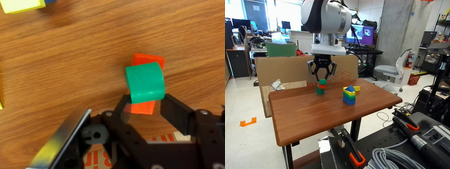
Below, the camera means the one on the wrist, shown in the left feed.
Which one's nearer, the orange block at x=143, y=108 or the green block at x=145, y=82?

green block

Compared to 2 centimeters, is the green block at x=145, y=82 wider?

Yes.

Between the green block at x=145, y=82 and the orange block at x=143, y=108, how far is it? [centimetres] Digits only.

4.3

